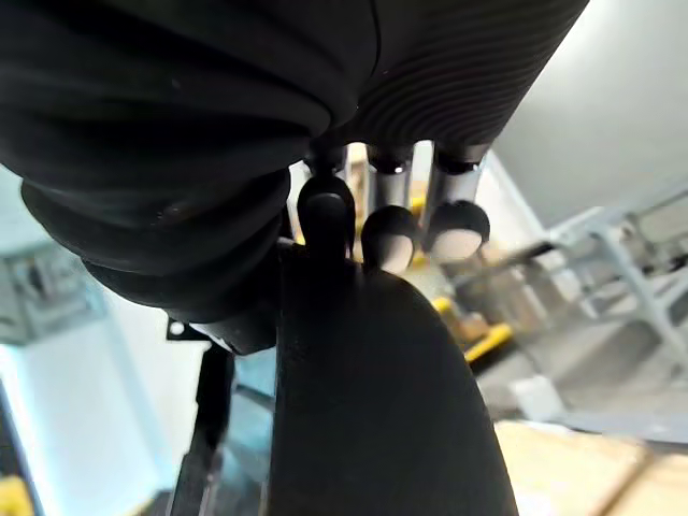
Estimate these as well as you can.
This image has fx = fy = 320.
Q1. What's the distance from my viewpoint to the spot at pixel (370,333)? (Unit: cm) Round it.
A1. 6 centimetres

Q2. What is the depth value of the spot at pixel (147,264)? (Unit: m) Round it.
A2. 0.07 metres

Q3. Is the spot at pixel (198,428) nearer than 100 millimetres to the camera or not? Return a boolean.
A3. False

